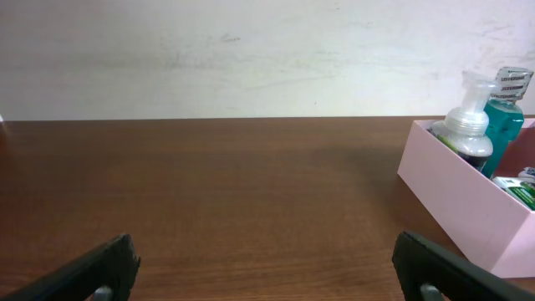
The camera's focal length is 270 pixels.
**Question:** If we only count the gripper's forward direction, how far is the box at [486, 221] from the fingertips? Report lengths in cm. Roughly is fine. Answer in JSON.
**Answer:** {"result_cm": 14}

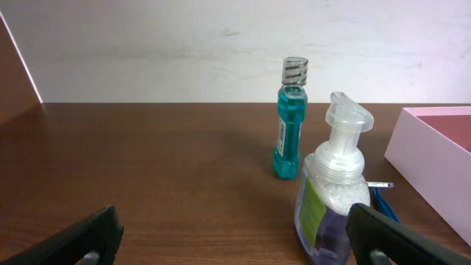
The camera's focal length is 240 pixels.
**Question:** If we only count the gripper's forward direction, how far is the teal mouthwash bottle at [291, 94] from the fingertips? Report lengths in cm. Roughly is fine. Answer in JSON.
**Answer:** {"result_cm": 23}

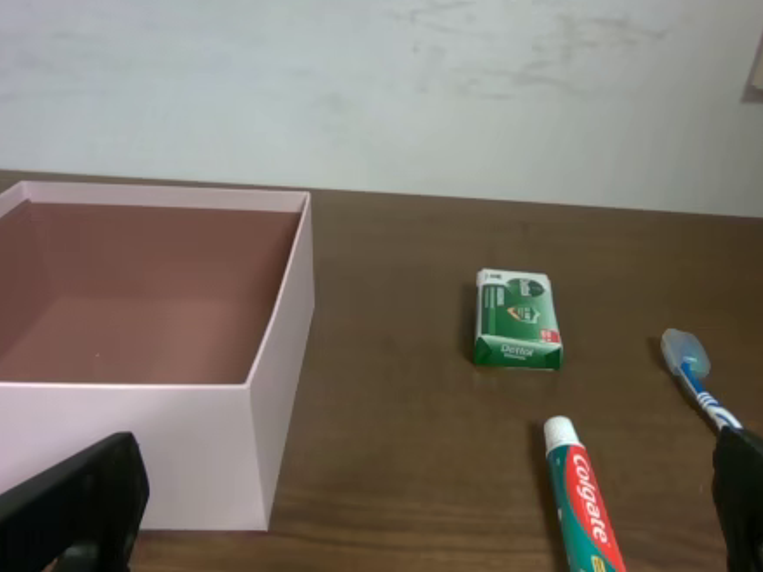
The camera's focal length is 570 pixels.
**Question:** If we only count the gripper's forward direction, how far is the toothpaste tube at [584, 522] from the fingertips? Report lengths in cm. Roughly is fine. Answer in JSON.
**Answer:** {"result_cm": 11}

